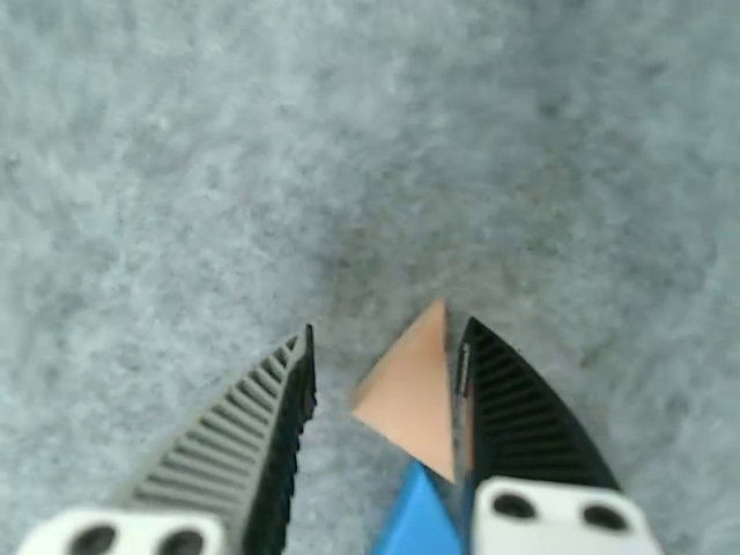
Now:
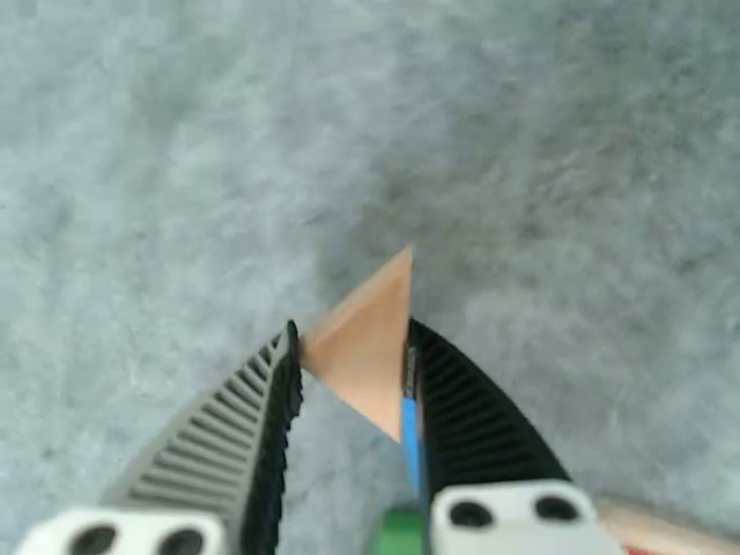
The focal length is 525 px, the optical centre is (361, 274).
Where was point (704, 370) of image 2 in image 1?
[641, 473]
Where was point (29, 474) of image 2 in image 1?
out of view
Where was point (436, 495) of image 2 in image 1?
on the gripper
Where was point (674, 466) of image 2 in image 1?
out of view
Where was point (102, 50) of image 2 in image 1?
out of view
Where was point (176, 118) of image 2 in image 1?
[54, 322]
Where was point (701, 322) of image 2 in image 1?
[618, 424]
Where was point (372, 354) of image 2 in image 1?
hidden
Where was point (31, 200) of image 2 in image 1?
out of view
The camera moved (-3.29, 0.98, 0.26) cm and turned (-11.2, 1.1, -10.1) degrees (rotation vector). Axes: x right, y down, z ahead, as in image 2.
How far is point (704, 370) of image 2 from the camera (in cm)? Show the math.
In image 1: (641, 473)
Lens distortion: small
With the camera's turn undone = (641, 473) rotated by (11.2, -1.1, 10.1) degrees = (584, 403)
Disparity in x = 584 - 704 = -120 px
Pixels from centre = 584 - 361 = 223 px
Depth = (focal length · move right - pixels from centre · move ahead) / disparity = (525 · (-3.29) - 223 · 0.26) / (-120) = (-1727.25 - 57.98) / (-120) = -1785.23 / (-120) = 14.9 cm
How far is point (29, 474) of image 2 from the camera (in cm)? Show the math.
In image 1: out of view, so can't triangulate
Depth ≈ 17.4 cm
